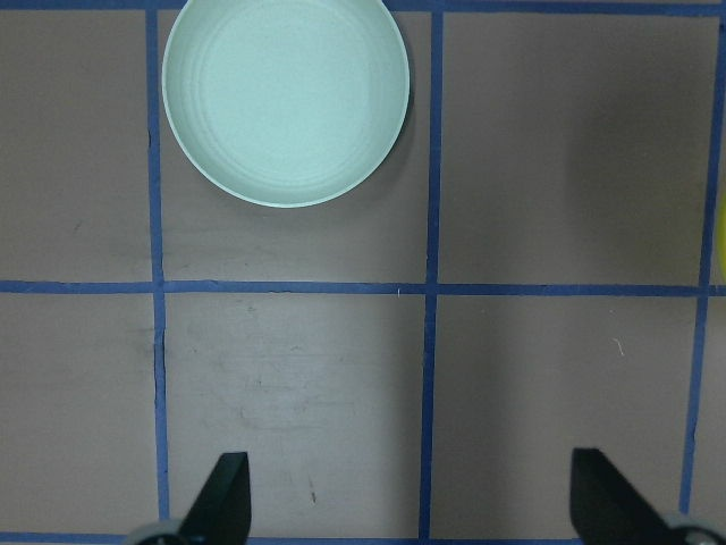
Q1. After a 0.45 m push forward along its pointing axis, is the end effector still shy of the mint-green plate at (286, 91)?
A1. Nope

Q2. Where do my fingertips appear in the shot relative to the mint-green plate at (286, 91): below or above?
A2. Below

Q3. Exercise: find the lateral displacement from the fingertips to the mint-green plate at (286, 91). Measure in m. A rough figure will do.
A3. 0.08 to the left

